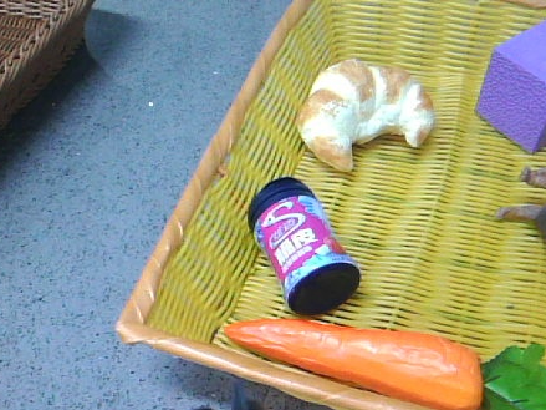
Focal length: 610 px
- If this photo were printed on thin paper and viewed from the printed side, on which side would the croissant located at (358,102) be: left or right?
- Right.
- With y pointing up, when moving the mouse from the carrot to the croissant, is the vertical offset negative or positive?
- Positive.
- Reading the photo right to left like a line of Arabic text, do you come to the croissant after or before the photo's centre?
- Before.
